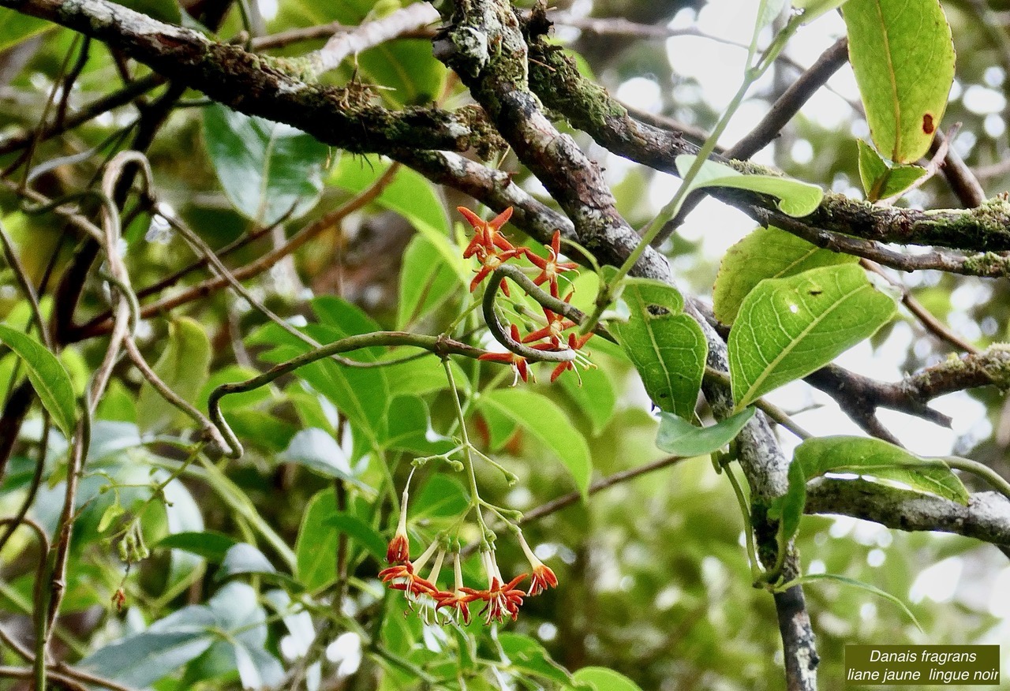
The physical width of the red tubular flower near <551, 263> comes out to 12 mm.
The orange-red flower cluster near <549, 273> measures 30 mm across.
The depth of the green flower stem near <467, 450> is 277 mm.
